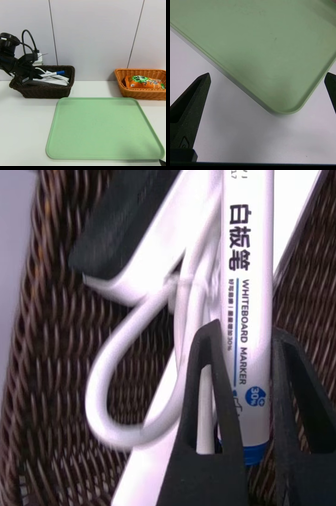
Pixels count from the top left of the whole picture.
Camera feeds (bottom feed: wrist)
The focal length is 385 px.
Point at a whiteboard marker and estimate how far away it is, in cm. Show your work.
Pixel: (249, 281)
Endpoints: (224, 298), (272, 299)
Span in the image = sqrt((272 - 224)^2 + (299 - 298)^2) = 48 px
Actual span ≈ 1.5 cm
Depth = focal length * actual span / span in the image = 385 * 1.5 / 48 = 12.0 cm
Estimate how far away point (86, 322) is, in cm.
21.3
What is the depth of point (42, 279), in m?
0.19
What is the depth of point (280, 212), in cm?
16.5
